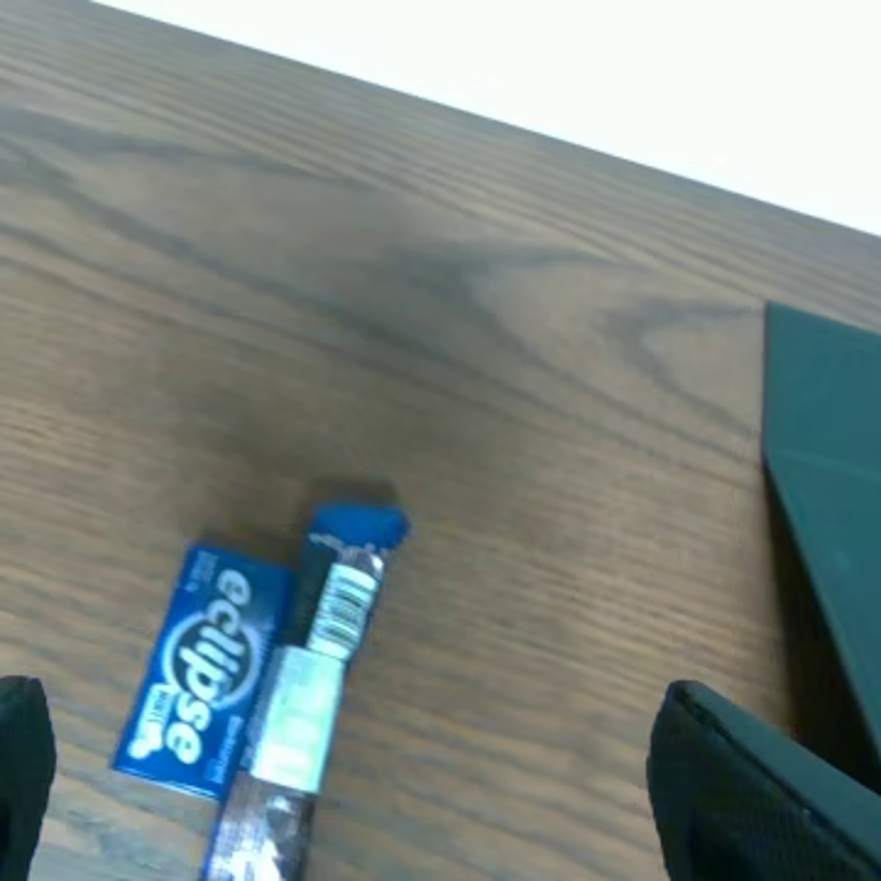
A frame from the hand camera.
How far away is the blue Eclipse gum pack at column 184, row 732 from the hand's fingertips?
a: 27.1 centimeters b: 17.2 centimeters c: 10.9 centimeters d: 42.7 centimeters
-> b: 17.2 centimeters
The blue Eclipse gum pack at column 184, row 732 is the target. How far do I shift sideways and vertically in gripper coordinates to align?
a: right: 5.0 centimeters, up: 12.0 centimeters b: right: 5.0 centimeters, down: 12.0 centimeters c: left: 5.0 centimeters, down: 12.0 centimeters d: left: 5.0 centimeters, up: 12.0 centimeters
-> c: left: 5.0 centimeters, down: 12.0 centimeters
